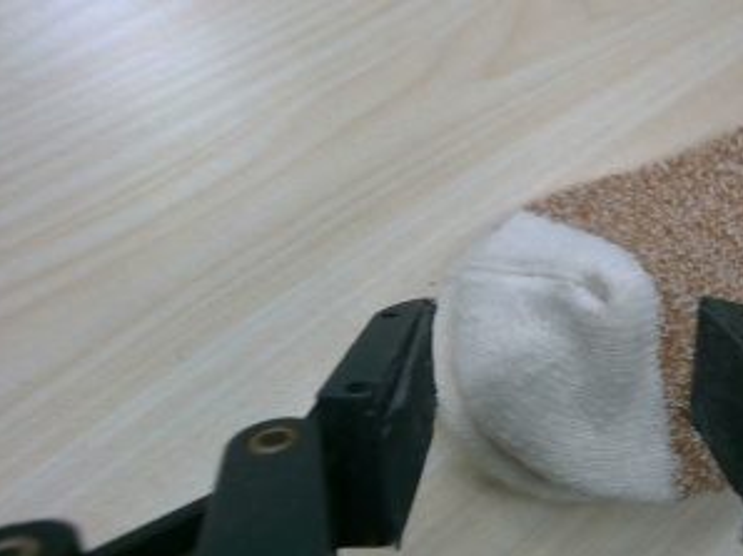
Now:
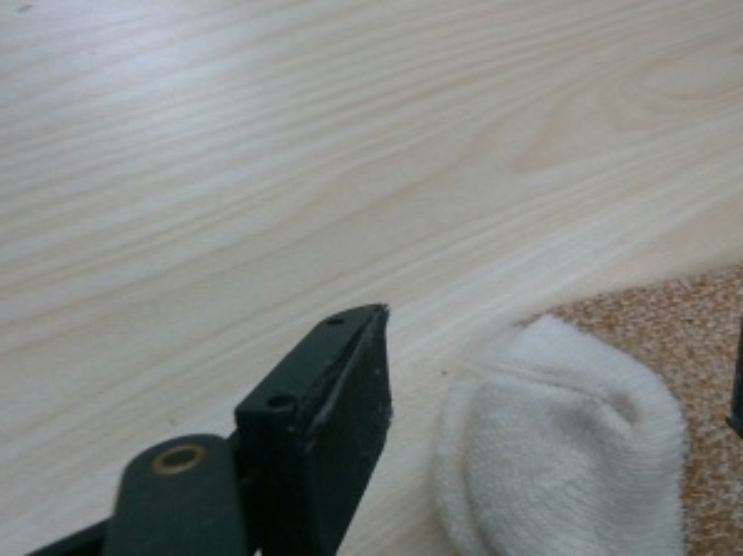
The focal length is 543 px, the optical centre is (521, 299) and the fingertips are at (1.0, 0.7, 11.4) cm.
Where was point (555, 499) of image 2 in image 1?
[540, 382]
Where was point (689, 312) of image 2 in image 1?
[667, 193]
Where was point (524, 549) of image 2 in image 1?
[515, 431]
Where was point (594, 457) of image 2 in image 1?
[574, 339]
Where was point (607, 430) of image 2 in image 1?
[582, 311]
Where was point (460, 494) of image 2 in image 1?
[451, 390]
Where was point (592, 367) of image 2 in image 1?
[563, 253]
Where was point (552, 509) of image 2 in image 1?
[538, 392]
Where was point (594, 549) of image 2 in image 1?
[582, 425]
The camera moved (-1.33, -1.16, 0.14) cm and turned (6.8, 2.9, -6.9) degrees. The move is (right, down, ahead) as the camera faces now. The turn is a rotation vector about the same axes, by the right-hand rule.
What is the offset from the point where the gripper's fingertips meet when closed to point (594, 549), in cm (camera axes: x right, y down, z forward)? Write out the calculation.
Match in image 1: (582, 425)
Lens distortion: small
Corrected for the turn = (582, 425) rotated by (-6.8, -2.9, 6.9) degrees = (536, 499)
Shift in x = 536 - 594 = -58 px
Pixels from centre = 536 - 521 = 15 px
Depth = (focal length × move right - pixels from centre × move ahead) / shift = (543 × (-1.33) - 15 × 0.14) / (-58) = (-722.19 - 2.1) / (-58) = -724.29 / (-58) = 12.5 cm
Right of the camera = (x - centre x) × depth / focal length = (594 - 521) × 12.5 / 543 = 1.7 cm
Down from the camera = (y - centre y) × depth / focal length = (549 - 299) × 12.5 / 543 = 5.8 cm
Offset = (right, down, depth) - fingertips = (1.7, 5.8, 12.5) - (1.0, 0.7, 11.4) = (0.7, 5.1, 1.1) cm
Between the fingers? no
